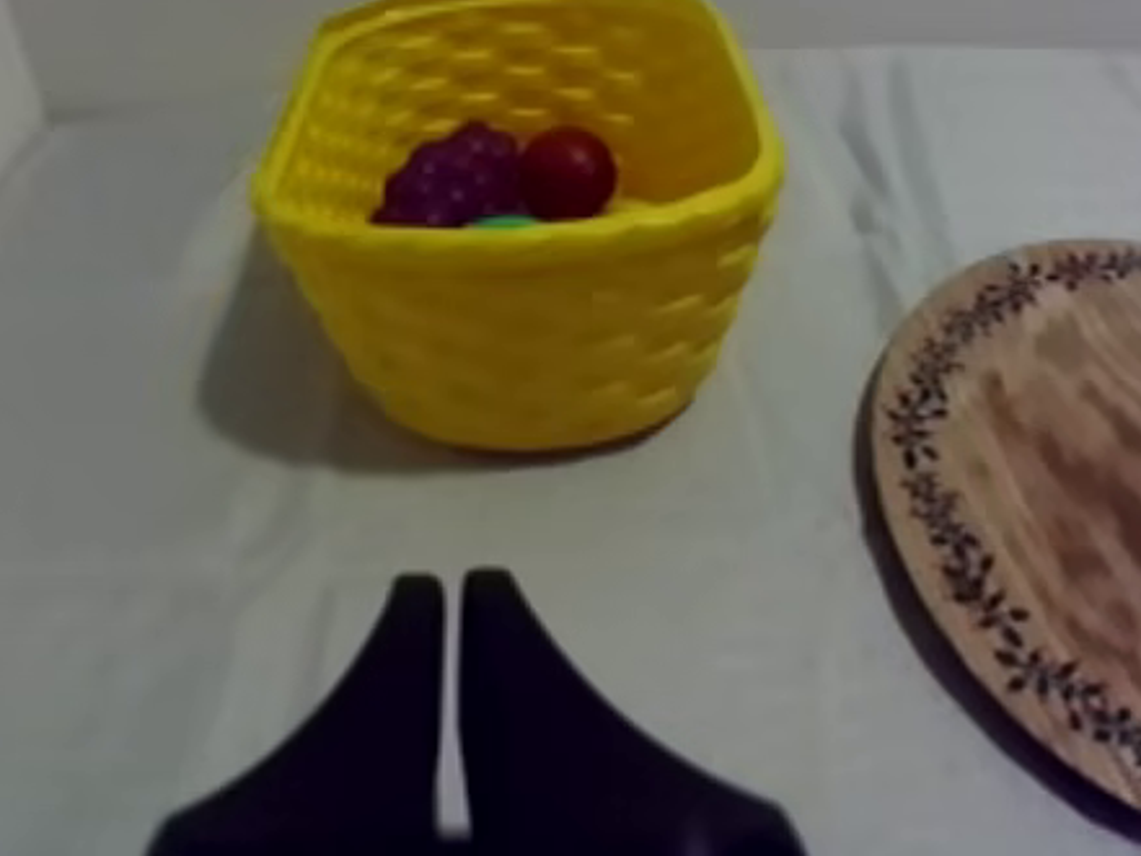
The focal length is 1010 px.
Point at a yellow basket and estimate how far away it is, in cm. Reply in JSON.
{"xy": [529, 337], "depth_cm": 34.7}
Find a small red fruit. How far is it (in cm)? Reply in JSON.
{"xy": [573, 166], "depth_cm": 46.1}
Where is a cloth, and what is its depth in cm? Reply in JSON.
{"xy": [24, 531], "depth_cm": 40.6}
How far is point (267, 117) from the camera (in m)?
0.655
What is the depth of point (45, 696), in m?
0.338
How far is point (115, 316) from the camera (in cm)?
51.3
